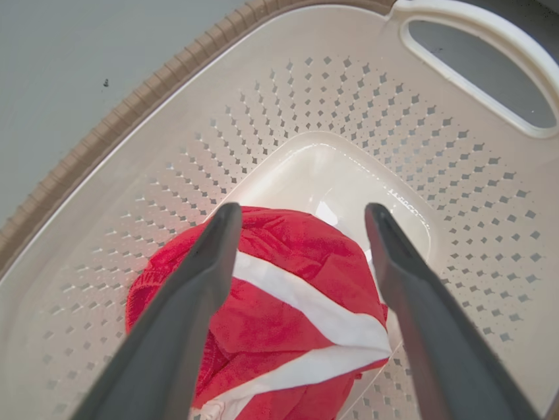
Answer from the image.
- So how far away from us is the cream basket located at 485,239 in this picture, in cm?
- 22.1 cm
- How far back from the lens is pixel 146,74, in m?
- 0.331 m
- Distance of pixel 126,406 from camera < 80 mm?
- yes
